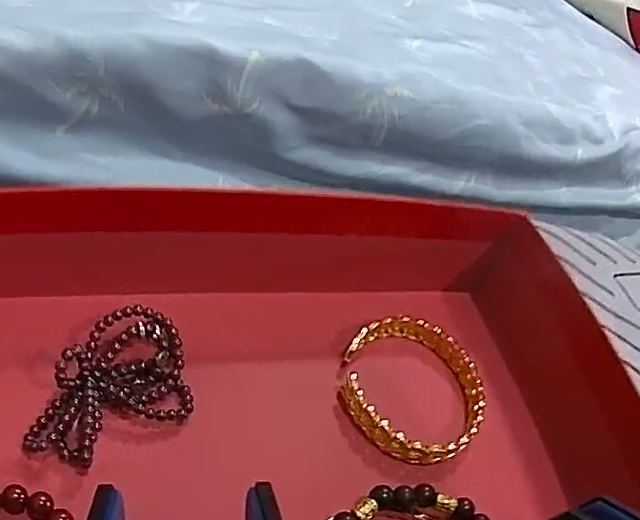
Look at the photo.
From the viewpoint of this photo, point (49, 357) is 6.9 inches away.
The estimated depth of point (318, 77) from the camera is 13.0 inches.
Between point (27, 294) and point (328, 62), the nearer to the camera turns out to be point (27, 294).
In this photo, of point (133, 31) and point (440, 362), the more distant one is point (133, 31).
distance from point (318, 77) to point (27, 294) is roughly 8.4 inches
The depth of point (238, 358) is 7.8 inches.
